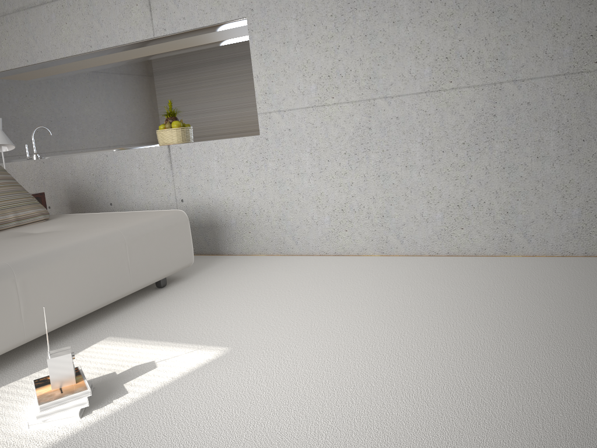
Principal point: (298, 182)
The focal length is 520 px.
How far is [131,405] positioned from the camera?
2.06 m

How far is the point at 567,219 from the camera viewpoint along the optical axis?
11.1 ft

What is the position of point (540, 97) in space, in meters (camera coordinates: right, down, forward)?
(1.58, -0.56, 3.36)

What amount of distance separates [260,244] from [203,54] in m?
5.66

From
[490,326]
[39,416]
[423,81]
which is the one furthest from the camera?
[423,81]

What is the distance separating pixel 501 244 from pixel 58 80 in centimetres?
675

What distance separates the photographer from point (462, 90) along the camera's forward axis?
3550mm

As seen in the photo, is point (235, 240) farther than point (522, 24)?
Yes

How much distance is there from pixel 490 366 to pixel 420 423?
0.50 meters

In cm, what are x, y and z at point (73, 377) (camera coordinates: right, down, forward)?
(-91, 79, 208)

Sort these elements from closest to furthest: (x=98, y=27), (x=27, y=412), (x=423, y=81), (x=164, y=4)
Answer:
(x=27, y=412)
(x=423, y=81)
(x=164, y=4)
(x=98, y=27)

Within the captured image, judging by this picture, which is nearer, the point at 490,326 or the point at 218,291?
the point at 490,326

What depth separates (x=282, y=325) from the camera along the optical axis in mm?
2735

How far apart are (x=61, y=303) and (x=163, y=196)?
6.55ft

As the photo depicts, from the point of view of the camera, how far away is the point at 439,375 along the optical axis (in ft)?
6.67

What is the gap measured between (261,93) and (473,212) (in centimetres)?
188

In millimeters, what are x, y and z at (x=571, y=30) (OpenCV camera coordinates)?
(1711, -955, 3236)

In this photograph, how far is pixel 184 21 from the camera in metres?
4.40

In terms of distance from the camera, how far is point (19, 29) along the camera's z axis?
17.1 feet

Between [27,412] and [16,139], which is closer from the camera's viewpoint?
[27,412]

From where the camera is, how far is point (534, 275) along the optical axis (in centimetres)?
310

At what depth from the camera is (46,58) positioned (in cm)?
511

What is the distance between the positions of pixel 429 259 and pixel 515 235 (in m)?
0.60
